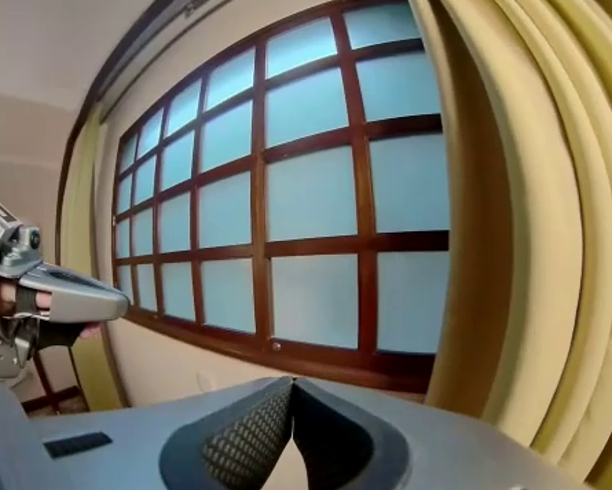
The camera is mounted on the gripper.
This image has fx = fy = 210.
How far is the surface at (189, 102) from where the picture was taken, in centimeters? Roughly 69.4 centimeters from the viewpoint.
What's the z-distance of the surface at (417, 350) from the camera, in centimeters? The depth is 37.3 centimeters.
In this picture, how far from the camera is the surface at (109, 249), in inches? Estimated at 38.0 inches.
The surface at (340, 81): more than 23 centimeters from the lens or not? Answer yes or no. Yes
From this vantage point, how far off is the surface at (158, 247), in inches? I'd say 29.0 inches.
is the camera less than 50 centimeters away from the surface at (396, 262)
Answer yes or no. Yes
